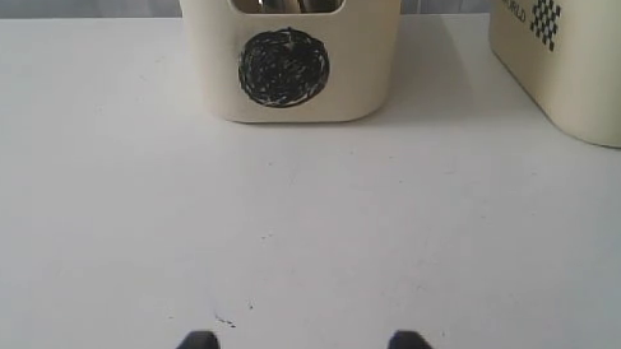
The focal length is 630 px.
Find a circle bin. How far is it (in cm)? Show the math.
Pixel: (273, 68)
Edge pixels: (185, 26), (397, 26)
Size in pixels = 397 - 185 = 212 px
Physical size ~ 15.5 cm
Distance = focal length * physical size / size in pixels = 630 * 15.5 / 212 = 46.1 cm
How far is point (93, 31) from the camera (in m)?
0.667
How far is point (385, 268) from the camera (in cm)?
36.4
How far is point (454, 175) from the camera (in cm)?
44.2
